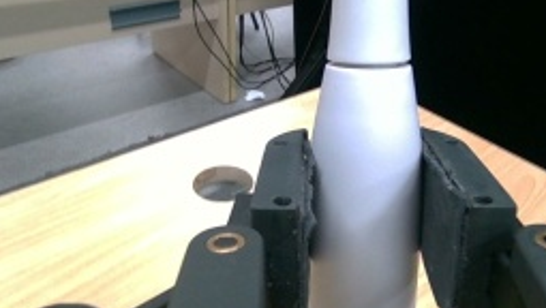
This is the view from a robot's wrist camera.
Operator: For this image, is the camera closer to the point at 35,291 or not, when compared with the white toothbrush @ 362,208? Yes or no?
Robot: No.
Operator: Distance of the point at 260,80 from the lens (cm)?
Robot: About 182.9cm from the camera.
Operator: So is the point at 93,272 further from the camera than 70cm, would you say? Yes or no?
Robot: No.
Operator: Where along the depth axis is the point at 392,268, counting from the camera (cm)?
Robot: The depth is 9.6cm.
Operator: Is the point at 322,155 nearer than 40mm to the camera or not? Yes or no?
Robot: No.
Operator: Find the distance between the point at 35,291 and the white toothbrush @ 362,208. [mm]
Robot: I get 272mm.
